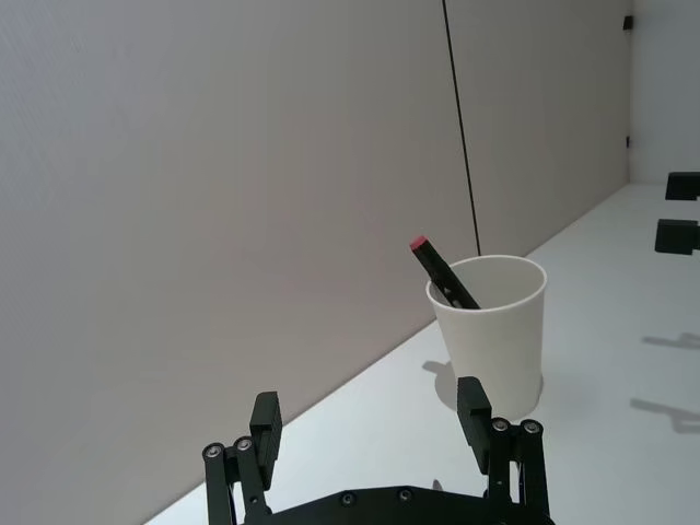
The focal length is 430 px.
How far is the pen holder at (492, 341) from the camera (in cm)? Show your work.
Real span ≈ 7.3 cm
Opposite edges: (442, 334), (541, 338)
Span in the image = √((541 − 442)² + (338 − 334)²) = 99 px
Distance from the camera = focal length × real span / span in the image = 430 × 7.3 / 99 = 31.7 cm
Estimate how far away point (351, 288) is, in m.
0.431
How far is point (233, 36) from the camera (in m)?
0.322
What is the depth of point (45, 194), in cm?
27.0
